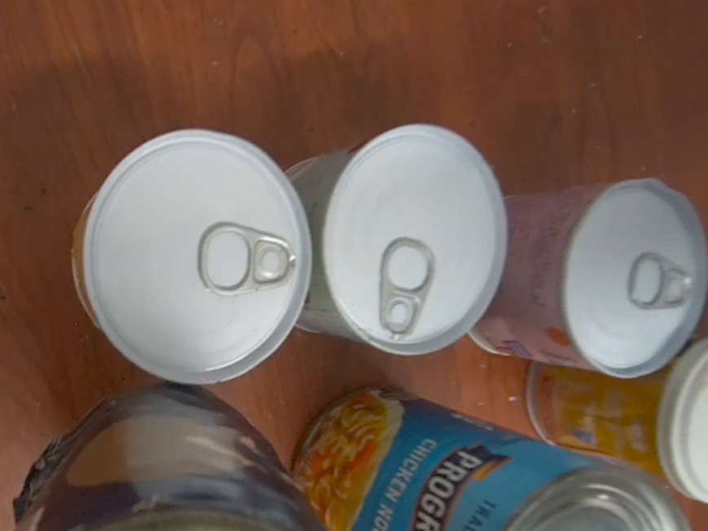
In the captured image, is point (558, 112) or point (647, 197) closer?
point (647, 197)

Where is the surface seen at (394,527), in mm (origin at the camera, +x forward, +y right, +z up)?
(192, 12, -83)

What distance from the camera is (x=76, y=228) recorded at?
0.200 meters

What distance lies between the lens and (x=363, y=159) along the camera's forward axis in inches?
7.88

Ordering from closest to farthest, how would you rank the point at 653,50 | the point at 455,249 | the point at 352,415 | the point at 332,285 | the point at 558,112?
the point at 332,285
the point at 455,249
the point at 352,415
the point at 558,112
the point at 653,50

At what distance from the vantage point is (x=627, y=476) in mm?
192

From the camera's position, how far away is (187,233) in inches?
6.56

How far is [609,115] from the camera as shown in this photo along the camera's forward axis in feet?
1.144

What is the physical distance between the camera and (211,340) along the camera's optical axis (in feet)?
0.560

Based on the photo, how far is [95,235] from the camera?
151mm

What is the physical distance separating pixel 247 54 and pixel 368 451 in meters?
0.162

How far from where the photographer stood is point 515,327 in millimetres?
273

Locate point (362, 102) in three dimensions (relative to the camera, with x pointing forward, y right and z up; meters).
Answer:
(0.270, 0.000, 0.068)

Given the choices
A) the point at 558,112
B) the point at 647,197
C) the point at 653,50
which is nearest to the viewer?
the point at 647,197

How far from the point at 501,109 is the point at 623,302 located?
4.10 inches

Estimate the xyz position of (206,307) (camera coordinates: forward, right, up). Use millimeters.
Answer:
(170, -47, -13)

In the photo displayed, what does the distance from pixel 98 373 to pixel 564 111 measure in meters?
0.264

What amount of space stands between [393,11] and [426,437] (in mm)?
179

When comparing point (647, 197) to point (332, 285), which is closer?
point (332, 285)

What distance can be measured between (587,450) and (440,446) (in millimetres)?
131

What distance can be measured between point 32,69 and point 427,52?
0.180 metres

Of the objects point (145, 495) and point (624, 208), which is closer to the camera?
point (145, 495)

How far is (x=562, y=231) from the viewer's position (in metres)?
0.254
